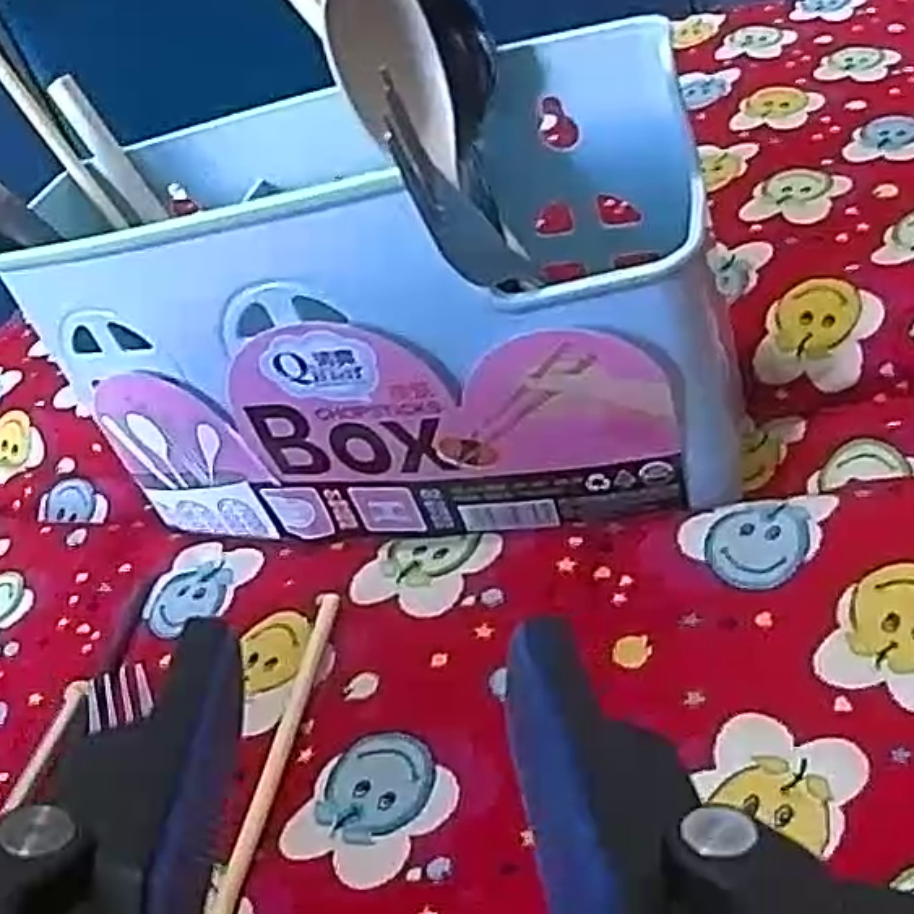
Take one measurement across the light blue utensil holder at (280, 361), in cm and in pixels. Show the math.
Actual span ≈ 12.6 cm
Edges: (319, 93), (408, 535)
Span in the image = √((408 - 319)² + (535 - 93)²) = 451 px
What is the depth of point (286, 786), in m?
0.225
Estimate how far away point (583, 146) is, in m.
0.254
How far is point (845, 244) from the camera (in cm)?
28.9
